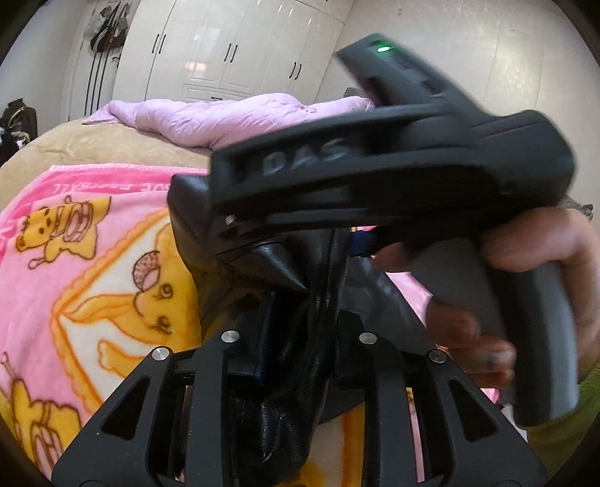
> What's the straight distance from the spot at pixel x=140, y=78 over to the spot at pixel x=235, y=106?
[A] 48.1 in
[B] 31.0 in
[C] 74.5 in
C
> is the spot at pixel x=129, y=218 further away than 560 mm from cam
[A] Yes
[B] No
B
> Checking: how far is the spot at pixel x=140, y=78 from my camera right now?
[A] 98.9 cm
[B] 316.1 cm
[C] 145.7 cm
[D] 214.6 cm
C
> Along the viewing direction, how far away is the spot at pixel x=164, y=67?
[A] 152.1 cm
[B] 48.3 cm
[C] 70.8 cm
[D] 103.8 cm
A
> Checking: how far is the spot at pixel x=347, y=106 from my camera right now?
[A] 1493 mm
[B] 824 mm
B
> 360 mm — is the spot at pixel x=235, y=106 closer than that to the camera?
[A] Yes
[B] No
B
